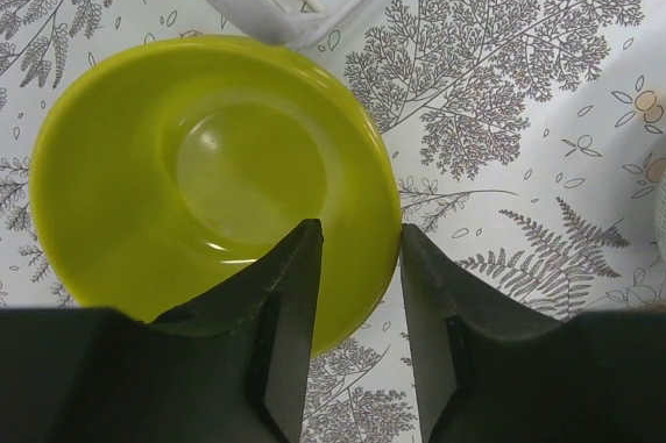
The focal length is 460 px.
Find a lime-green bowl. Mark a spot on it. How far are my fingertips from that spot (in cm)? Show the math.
Where the fingertips would meet: pixel (359, 231), depth ≈ 14.9 cm
Lime-green bowl: pixel (190, 149), depth ≈ 17.6 cm
Forward = object depth − fingertip depth = 17.6 − 14.9 = 2.7 cm
Right of the fingertips ≈ -6.5 cm
Down from the fingertips ≈ -2.8 cm
Total distance = √(forward² + right² + down²) = √(2.7² + (-6.5)² + (-2.8)²) = 7.6 cm
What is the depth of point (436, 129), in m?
0.210
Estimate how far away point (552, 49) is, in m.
0.198
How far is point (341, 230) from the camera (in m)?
0.176
